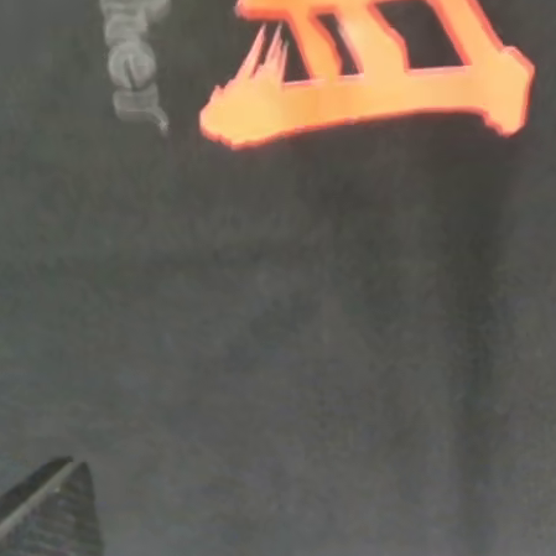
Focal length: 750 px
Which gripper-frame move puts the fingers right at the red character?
Left by 1 mm / up by 55 mm / forward by 51 mm.
